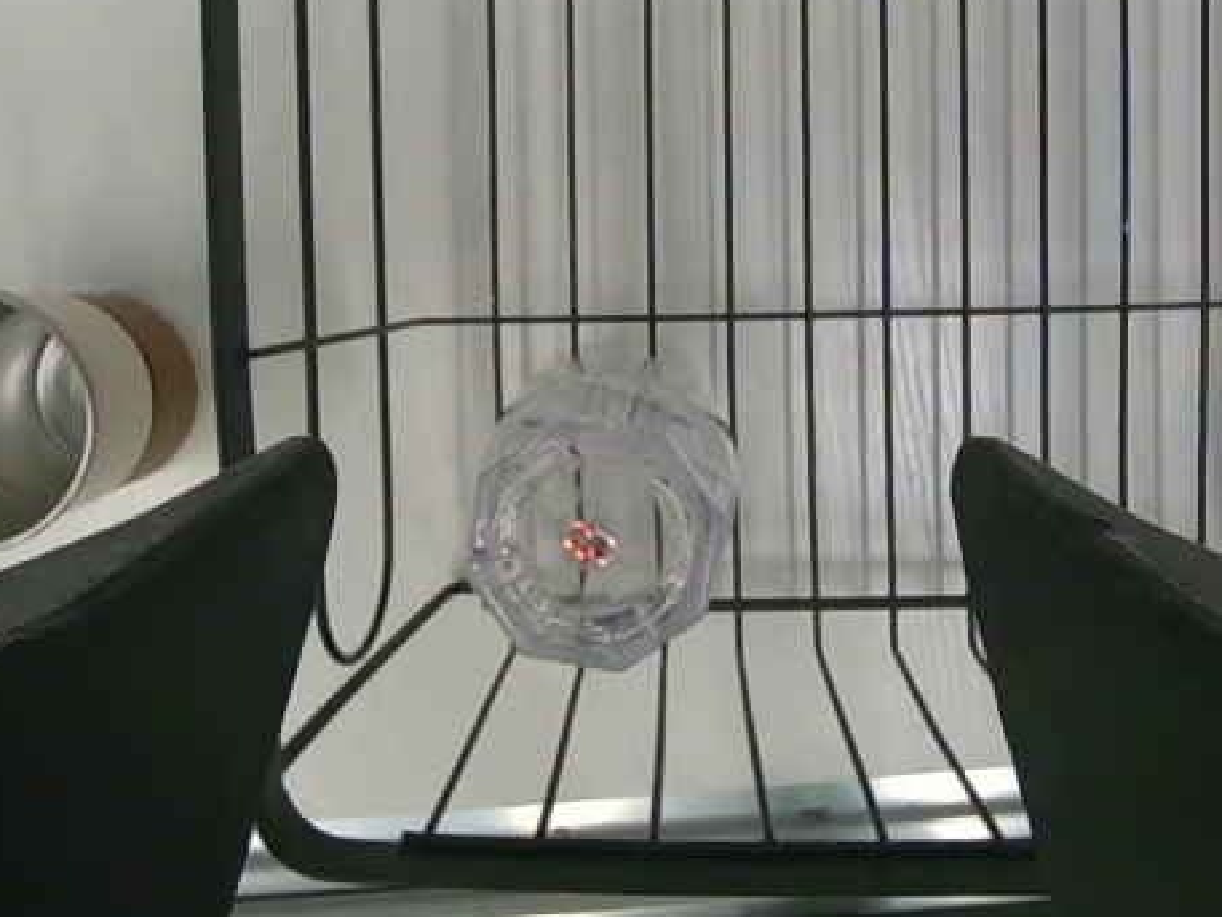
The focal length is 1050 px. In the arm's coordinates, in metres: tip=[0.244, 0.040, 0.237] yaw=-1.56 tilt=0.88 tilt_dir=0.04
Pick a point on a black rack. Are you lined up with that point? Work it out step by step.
Black rack: at (651, 864)
Where the gripper would land if lowered vertically: (669, 375)
Error right in the image: about 0.000 m
Error up in the image: about -0.096 m
Image right, in the arm's axes = (cos(yaw), sin(yaw)) = (cos(-1.56), sin(-1.56)) = (0.011, -1.000)
Image up, in the arm's axes = (-sin(yaw), cos(yaw)) = (1.000, 0.011)
Move = error right * image right + error up * image up = 0.000 * (0.011, -1.000) + (-0.096) * (1.000, 0.011) = (-0.096, -0.001) m
Goal = tip + move = (0.244, 0.040) + (-0.096, -0.001) = (0.148, 0.039) m
Length of the move = sqrt((-0.096)^2 + (-0.001)^2) = 0.096 m
Lined up (within 0.02 m)? 0.096 >= 0.02, so no
